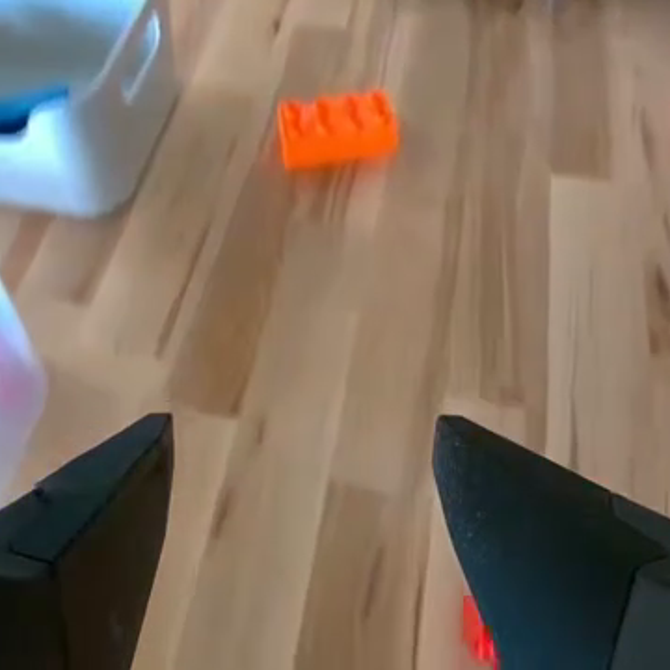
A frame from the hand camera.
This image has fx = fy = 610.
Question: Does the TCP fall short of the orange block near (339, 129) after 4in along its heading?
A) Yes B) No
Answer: A

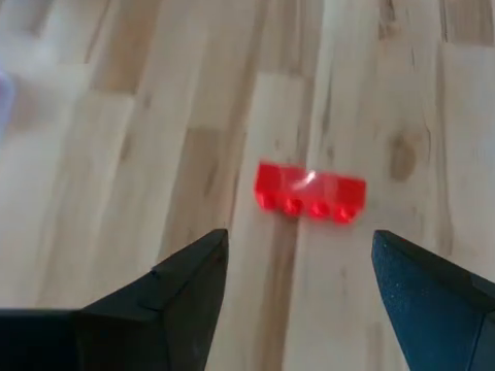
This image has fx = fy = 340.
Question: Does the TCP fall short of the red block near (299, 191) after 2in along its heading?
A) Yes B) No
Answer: A

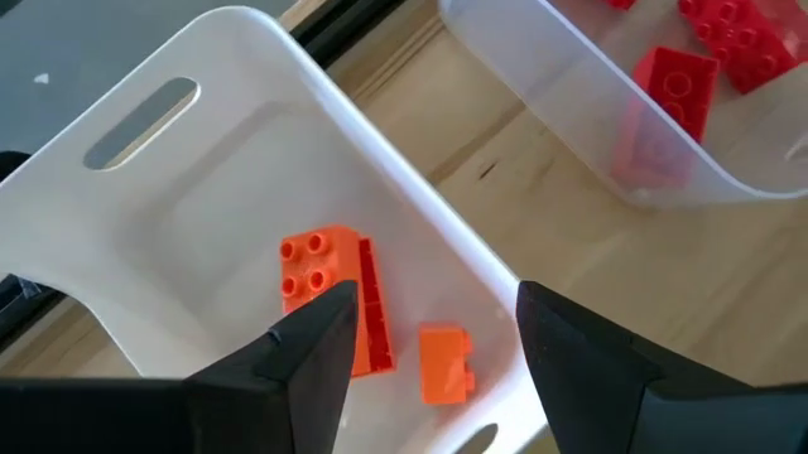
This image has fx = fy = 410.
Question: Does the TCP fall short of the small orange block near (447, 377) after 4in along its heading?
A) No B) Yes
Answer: A

